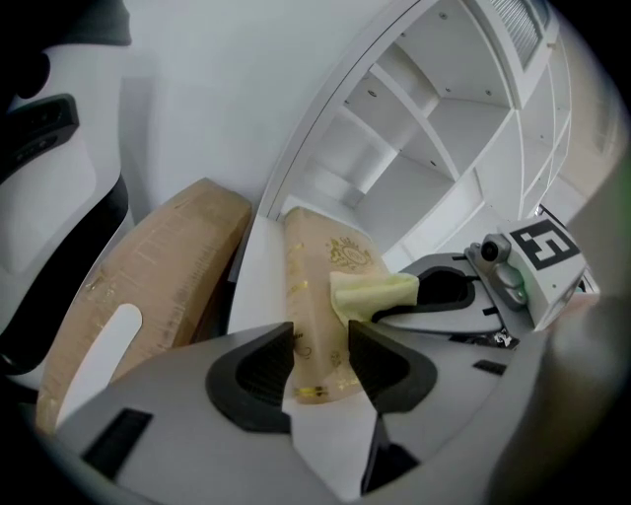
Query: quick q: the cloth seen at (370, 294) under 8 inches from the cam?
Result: yes
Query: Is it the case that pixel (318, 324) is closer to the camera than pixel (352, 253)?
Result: yes
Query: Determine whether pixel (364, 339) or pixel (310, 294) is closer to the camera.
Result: pixel (364, 339)
